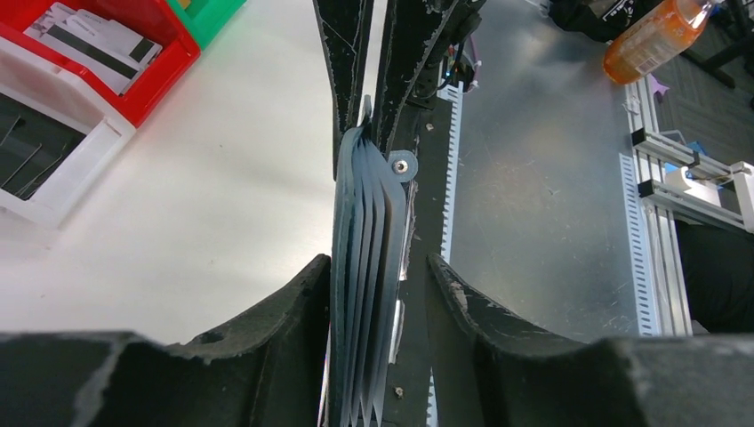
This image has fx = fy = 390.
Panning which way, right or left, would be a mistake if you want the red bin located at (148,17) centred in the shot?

right

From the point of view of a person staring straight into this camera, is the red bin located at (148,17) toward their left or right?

right

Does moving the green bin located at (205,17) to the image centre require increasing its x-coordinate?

yes

